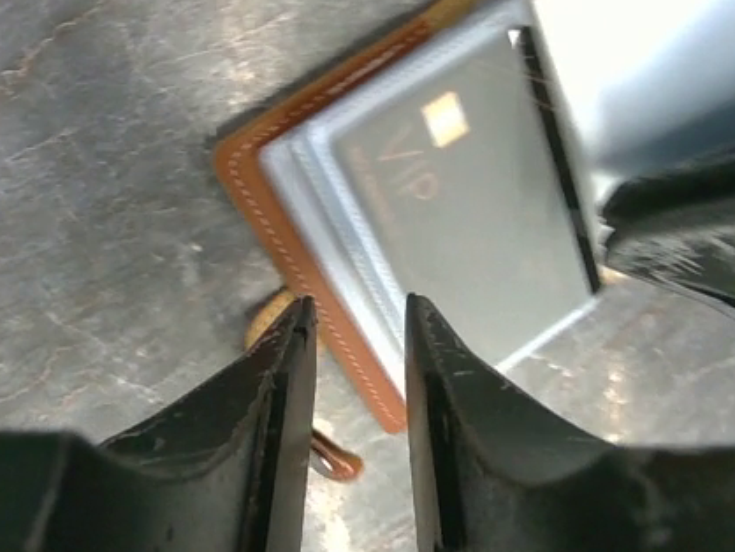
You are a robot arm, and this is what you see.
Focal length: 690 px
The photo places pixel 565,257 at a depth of 0.19 m.
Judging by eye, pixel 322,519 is 0.21 m from the camera.
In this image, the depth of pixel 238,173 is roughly 0.15 m.
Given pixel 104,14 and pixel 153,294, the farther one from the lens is pixel 153,294.
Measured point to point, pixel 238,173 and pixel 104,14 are 0.04 m apart.
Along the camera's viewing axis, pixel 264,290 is 0.17 m out.
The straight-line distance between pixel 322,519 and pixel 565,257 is 0.11 m.
